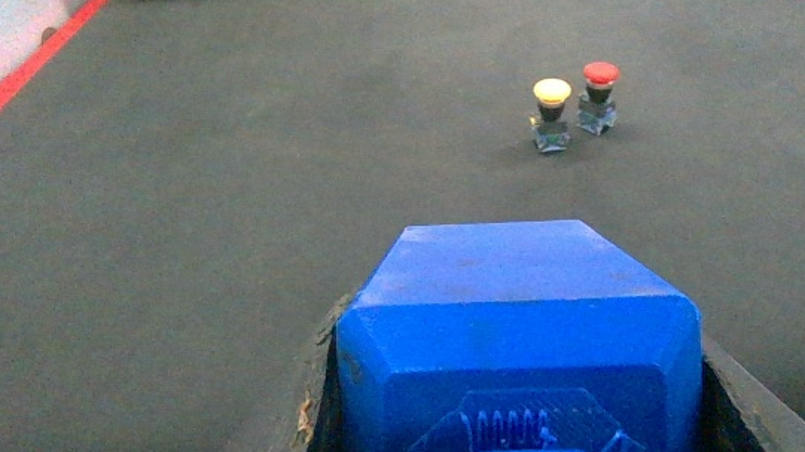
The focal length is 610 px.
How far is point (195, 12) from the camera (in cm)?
109.8
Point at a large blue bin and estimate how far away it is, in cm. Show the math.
Location: (494, 336)
Opposite edges: (340, 377), (700, 374)
Size in pixels = √((700 - 340)² + (377 - 374)²) = 360 px
Physical size ≈ 4.5 cm
Depth = focal length × physical size / size in pixels = 610 × 4.5 / 360 = 7.6 cm
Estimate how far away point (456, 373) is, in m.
0.067
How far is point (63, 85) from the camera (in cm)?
90.2
